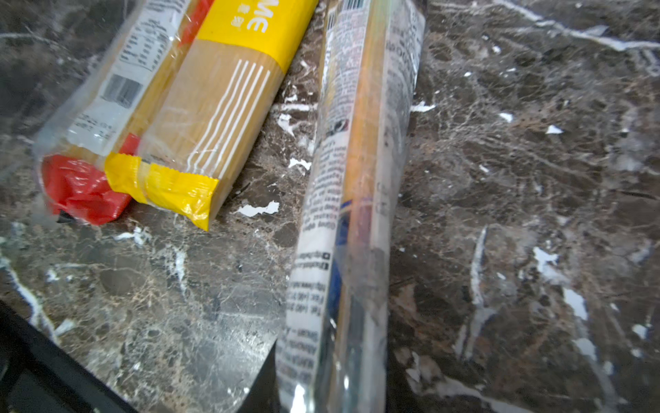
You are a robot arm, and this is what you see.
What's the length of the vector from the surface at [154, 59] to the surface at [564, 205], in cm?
I'd say 29.6 cm.
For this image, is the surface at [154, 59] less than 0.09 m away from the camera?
No
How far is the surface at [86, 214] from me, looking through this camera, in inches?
6.2 in or so.
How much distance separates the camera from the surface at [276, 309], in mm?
Roughly 147 mm from the viewpoint.
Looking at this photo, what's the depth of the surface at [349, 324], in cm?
Depth: 6.3 cm.
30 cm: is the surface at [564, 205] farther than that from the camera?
No
